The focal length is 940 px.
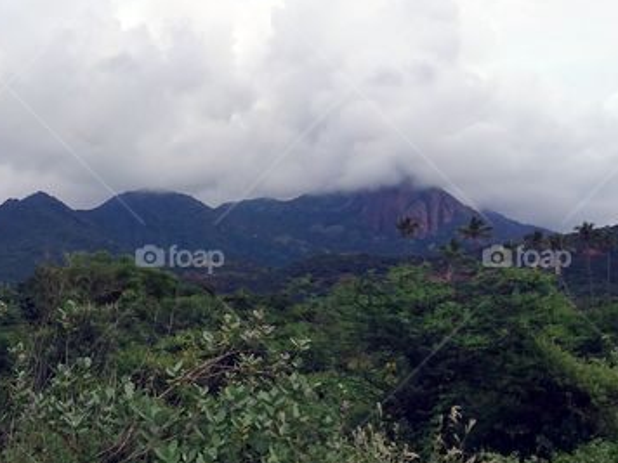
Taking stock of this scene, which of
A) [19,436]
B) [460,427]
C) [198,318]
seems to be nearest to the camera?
[19,436]

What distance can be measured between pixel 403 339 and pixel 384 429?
5.22ft

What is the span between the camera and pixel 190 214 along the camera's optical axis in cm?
6758

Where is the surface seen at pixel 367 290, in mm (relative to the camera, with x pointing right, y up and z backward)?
(769, -833, -13661)

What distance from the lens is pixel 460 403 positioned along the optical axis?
1197 cm

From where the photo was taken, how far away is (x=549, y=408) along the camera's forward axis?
1213 cm

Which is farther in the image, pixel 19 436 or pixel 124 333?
pixel 124 333

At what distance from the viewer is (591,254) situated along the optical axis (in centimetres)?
5765

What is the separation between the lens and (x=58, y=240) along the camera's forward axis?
129 feet

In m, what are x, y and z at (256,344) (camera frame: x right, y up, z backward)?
(-0.59, -1.21, -10.16)

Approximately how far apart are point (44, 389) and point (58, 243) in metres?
31.0

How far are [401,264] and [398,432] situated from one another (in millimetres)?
3240

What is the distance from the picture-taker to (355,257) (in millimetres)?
48014

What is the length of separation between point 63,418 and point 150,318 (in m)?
9.82

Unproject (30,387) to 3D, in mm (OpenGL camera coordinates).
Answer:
(-2604, -1473, -8568)

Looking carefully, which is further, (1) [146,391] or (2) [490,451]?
(2) [490,451]

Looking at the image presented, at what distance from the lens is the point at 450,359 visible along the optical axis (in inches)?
483

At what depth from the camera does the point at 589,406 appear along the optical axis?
1208cm

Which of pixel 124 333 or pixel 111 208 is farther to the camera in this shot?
pixel 111 208

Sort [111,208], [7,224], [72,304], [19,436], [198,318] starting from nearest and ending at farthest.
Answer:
[19,436], [72,304], [198,318], [7,224], [111,208]

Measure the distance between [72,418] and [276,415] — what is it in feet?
5.73

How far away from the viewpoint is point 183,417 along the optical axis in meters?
8.16

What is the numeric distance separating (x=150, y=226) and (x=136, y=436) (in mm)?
34491
